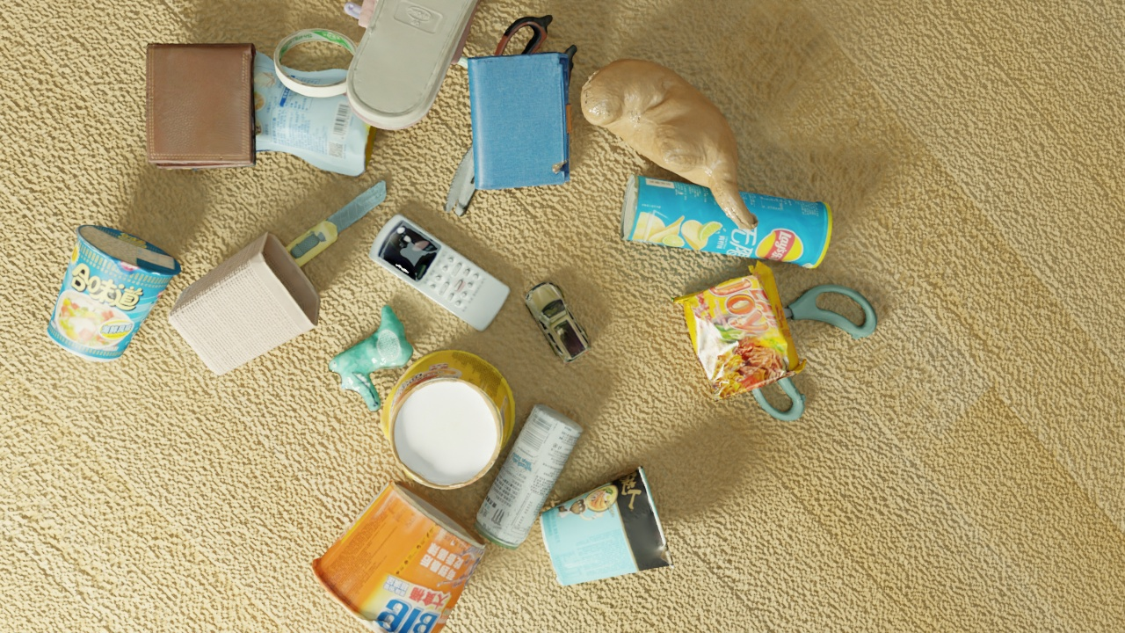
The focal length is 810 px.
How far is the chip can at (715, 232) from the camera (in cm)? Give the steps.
Edges: (623, 206), (830, 237)
Physical span across the line of sight ≈ 22.1 cm
Span in pixels = √((830 - 623)² + (237 - 206)²) = 209 px
Distance from the camera = focal length × physical span / span in pixels = 810 × 22.1 / 209 = 85.7 cm
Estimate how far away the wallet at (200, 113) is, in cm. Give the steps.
Edges: (200, 43), (200, 168)
Physical span across the line of sight ≈ 12.2 cm
Span in pixels = 168 - 43 = 125 px
Distance from the camera = focal length × physical span / span in pixels = 810 × 12.2 / 125 = 79.1 cm
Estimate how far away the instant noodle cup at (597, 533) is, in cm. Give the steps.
Edges: (546, 550), (658, 516)
Physical span across the line of sight ≈ 12.3 cm
Span in pixels = √((658 - 546)² + (550 - 516)²) = 117 px
Distance from the camera = focal length × physical span / span in pixels = 810 × 12.3 / 117 = 85.2 cm
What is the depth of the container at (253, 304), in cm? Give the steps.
Edges: (191, 347), (303, 271)
Physical span across the line of sight ≈ 13.3 cm
Span in pixels = √((303 - 191)² + (347 - 271)²) = 135 px
Distance from the camera = focal length × physical span / span in pixels = 810 × 13.3 / 135 = 79.8 cm
